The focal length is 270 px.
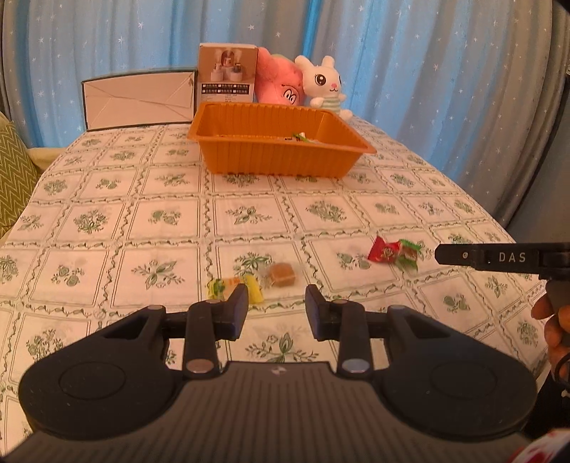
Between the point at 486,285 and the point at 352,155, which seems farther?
the point at 352,155

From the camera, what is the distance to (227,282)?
0.227 metres

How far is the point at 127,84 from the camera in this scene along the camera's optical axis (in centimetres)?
45.7

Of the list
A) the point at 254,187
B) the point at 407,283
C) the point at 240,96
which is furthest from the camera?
the point at 240,96

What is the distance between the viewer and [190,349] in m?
0.066

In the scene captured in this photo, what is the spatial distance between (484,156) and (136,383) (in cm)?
136.4

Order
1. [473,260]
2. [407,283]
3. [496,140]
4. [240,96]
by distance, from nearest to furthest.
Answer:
[473,260], [407,283], [240,96], [496,140]

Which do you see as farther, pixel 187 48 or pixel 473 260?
pixel 187 48

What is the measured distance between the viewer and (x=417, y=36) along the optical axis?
0.673 metres

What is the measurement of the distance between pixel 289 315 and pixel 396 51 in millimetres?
949

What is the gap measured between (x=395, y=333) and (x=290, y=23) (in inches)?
33.04

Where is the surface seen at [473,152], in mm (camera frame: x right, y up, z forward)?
(895, 331, 947)

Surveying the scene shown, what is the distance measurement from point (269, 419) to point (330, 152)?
0.363 m

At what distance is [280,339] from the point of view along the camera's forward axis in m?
0.200

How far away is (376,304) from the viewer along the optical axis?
237 mm

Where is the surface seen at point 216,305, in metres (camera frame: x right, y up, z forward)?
(-0.024, -0.030, 0.096)

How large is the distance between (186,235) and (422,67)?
98.7cm

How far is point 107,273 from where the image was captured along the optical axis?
0.220 metres

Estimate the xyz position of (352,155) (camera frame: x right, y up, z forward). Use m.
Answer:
(0.110, 0.104, 0.376)

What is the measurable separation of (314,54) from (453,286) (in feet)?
2.483

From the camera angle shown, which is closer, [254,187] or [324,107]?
[254,187]

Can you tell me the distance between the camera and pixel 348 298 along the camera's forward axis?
0.240 metres

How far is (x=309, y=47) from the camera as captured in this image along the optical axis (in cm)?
69.6
